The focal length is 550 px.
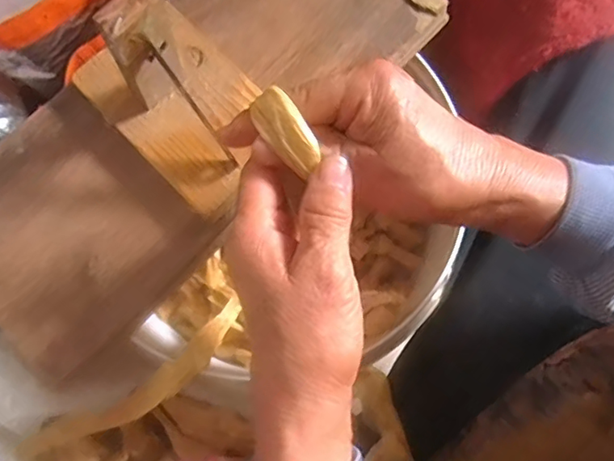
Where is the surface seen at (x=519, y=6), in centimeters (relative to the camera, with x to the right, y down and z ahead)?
(15.5, -16.4, 40.0)

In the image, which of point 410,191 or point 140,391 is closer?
point 410,191

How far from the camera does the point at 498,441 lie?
31.7cm

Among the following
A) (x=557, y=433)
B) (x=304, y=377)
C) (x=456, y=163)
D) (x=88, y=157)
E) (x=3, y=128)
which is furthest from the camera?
(x=3, y=128)

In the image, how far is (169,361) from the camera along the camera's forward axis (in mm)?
368

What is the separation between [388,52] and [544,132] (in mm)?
137

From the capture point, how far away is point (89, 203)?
37.5cm

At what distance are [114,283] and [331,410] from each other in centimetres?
19.5

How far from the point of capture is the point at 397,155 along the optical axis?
247 millimetres

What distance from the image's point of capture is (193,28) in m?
0.39

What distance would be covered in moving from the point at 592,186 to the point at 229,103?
22.8 cm

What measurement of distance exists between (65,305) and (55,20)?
27.7cm

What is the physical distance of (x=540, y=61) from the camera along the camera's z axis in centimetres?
40.3

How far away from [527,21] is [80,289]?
1.201ft

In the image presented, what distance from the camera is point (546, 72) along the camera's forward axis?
1.331 ft

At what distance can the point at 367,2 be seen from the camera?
0.41 m

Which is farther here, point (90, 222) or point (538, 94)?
point (538, 94)

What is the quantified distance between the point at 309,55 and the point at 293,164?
0.594 feet

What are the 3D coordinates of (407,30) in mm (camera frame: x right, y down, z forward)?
(75, -150, 409)

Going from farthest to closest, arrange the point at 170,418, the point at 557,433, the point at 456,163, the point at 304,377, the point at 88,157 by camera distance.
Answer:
the point at 170,418 > the point at 88,157 > the point at 557,433 > the point at 456,163 > the point at 304,377

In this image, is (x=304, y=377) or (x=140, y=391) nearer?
(x=304, y=377)

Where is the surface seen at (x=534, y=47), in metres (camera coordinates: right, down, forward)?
(0.167, -0.134, 0.400)

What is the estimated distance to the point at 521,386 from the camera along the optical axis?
0.34 meters
